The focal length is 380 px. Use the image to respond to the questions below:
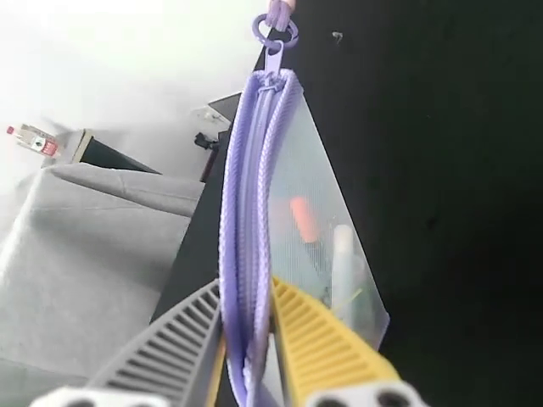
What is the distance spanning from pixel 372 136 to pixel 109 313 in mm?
511

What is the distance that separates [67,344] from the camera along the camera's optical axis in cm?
61.2

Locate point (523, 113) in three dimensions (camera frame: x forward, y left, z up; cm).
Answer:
(30.3, -20.5, 6.8)

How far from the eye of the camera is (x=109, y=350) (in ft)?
2.103

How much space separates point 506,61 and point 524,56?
1.5cm

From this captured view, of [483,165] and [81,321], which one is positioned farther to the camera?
[81,321]

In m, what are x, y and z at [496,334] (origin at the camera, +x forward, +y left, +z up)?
(0.253, -0.154, -0.089)

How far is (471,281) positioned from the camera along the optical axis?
0.280m

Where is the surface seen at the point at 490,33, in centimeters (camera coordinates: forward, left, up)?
(35.9, -21.3, 15.5)

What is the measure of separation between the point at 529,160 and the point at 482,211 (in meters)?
0.049

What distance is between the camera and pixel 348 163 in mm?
437

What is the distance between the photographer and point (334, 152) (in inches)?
18.15

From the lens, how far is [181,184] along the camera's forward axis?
724 millimetres

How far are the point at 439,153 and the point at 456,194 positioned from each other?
49mm

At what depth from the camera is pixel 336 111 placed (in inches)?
19.44

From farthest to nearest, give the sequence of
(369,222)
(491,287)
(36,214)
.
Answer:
(36,214) → (369,222) → (491,287)

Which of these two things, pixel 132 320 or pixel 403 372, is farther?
pixel 132 320

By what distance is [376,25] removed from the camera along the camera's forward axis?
503 mm

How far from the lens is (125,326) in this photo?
65.3 centimetres

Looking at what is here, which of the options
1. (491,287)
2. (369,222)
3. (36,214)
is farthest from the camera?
(36,214)

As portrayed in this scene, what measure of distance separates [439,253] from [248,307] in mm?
240

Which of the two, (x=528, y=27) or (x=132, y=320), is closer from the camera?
(x=528, y=27)

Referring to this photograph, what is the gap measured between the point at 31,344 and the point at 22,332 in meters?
0.023
